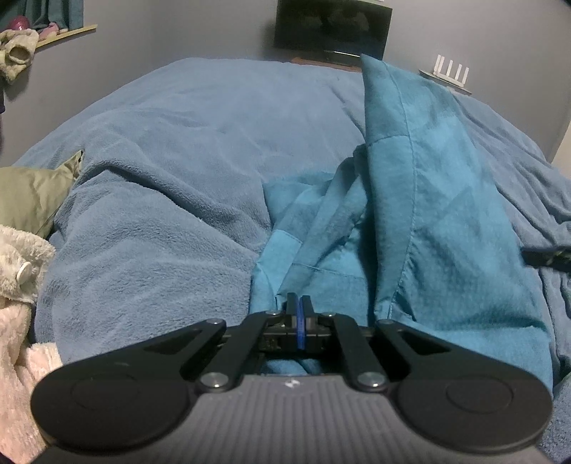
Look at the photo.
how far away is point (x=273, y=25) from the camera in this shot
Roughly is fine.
1.62 metres
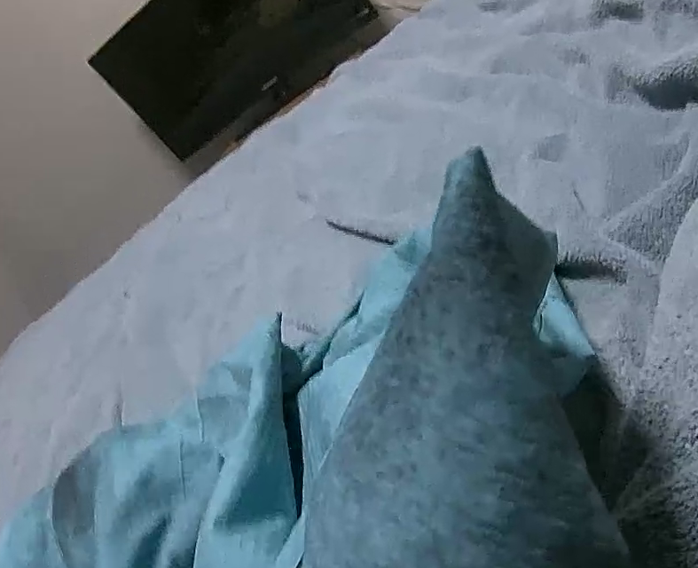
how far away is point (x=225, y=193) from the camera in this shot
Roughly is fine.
1.07 metres
